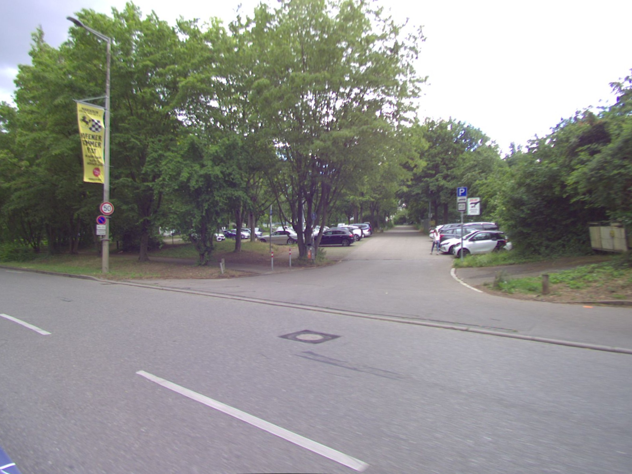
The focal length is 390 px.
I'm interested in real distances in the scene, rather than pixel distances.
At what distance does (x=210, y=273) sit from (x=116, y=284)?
413 centimetres

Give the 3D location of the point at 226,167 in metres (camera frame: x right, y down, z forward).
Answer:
(-4.14, -3.09, 17.84)

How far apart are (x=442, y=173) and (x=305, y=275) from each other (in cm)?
3457

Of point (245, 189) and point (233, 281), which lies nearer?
point (233, 281)

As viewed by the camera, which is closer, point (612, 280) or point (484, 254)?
point (612, 280)

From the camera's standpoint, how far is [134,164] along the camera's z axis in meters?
21.0

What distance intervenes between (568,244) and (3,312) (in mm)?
19253

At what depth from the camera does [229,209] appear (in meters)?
20.1

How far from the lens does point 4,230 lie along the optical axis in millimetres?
34251

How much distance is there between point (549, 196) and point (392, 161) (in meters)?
7.89

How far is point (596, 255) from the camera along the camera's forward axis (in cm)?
1576

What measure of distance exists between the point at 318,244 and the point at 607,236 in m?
12.7

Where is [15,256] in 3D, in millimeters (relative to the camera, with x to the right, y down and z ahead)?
(-24032, 1482, 29853)

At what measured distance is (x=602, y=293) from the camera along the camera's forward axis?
9.73m

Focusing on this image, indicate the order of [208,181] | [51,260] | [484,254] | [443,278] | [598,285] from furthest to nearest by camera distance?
1. [51,260]
2. [484,254]
3. [208,181]
4. [443,278]
5. [598,285]

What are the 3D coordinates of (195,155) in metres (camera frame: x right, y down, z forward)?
(-5.54, -3.63, 17.71)

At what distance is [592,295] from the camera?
968cm

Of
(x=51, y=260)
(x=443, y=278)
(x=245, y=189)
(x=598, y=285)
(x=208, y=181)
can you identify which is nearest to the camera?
(x=598, y=285)

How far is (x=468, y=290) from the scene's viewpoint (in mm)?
11864

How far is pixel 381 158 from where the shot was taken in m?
21.9

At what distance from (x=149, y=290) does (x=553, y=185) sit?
15.5 m

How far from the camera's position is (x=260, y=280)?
15933mm

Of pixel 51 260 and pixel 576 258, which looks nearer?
pixel 576 258
